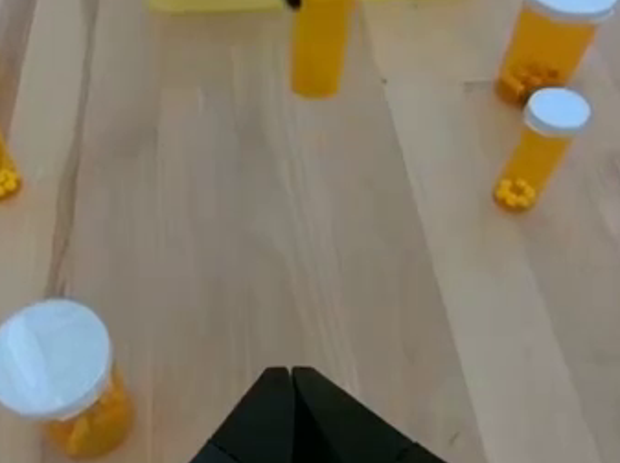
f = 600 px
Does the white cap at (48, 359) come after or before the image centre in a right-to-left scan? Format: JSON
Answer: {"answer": "after"}
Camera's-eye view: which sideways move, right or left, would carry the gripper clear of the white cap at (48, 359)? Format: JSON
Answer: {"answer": "right"}
